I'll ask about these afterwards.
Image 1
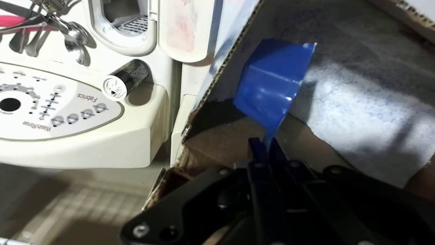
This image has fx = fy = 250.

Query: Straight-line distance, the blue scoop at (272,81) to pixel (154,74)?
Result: In the real scene, the blue scoop at (272,81) and pixel (154,74) are separated by 345 mm, point to point.
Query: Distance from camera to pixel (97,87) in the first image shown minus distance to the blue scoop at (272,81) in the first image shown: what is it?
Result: Compared with the blue scoop at (272,81) in the first image shown, pixel (97,87) in the first image shown is farther from the lens by 295 mm.
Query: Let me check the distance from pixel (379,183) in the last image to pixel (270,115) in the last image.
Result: As the crow flies, pixel (379,183) in the last image to pixel (270,115) in the last image is 72 mm.
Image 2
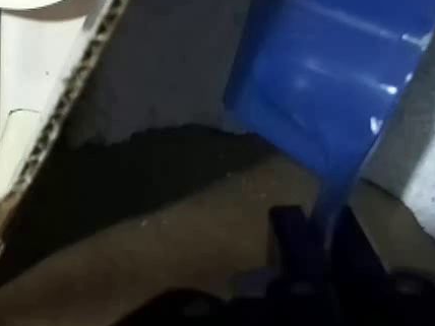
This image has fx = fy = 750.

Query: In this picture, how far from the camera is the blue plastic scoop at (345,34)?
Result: By my estimate, the blue plastic scoop at (345,34) is 162 mm from the camera.
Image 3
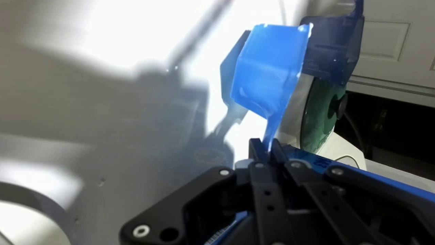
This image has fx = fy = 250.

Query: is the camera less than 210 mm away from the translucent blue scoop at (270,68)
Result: Yes
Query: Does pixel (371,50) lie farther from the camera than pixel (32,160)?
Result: Yes
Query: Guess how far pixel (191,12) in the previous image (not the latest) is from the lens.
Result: The estimated depth of pixel (191,12) in the previous image (not the latest) from the camera is 268 mm.
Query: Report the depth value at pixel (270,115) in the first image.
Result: Along the camera's viewing axis, pixel (270,115) in the first image is 163 mm out.
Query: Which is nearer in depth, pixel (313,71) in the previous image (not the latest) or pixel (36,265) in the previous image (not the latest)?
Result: Depth-wise, of pixel (313,71) in the previous image (not the latest) and pixel (36,265) in the previous image (not the latest), the nearer is pixel (313,71) in the previous image (not the latest).
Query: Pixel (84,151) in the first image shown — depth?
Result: Along the camera's viewing axis, pixel (84,151) in the first image shown is 414 mm out.
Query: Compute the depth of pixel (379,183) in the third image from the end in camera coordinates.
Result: From where the picture was taken, pixel (379,183) in the third image from the end is about 111 mm away.
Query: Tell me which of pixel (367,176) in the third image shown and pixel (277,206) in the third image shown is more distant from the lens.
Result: Of pixel (367,176) in the third image shown and pixel (277,206) in the third image shown, the more remote from the camera is pixel (367,176) in the third image shown.
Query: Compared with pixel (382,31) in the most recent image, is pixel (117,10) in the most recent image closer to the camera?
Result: Yes
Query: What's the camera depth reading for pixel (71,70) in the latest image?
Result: The scene depth at pixel (71,70) in the latest image is 123 mm.
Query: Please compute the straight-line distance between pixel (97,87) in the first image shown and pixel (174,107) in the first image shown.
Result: The straight-line distance between pixel (97,87) in the first image shown and pixel (174,107) in the first image shown is 155 mm.
